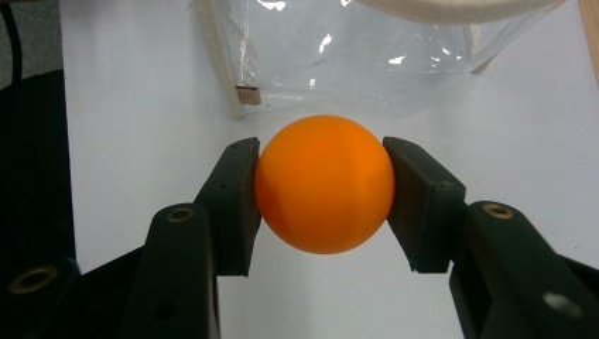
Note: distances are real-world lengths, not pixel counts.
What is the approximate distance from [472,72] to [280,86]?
18.1 centimetres

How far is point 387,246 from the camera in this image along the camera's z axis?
10.73 inches

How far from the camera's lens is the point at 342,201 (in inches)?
3.38

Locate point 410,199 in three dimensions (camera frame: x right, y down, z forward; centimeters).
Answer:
(3.1, 0.9, 8.5)

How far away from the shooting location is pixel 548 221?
270mm

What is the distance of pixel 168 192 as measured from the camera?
0.935ft

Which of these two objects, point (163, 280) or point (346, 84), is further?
point (346, 84)

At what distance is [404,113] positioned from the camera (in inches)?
11.19

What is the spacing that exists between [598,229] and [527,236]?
0.979ft

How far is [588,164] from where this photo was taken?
0.273 m

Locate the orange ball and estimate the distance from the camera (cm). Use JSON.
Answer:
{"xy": [324, 184], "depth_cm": 8.6}

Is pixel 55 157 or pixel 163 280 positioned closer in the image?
pixel 163 280

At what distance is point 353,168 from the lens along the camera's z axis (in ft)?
0.287

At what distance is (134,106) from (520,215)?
0.315 metres

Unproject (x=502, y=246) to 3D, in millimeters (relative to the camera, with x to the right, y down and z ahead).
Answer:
(40, 15, 60)

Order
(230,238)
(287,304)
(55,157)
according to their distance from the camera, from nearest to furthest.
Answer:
(230,238) → (287,304) → (55,157)

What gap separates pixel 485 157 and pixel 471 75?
7.8 cm

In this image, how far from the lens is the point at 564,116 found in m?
0.279
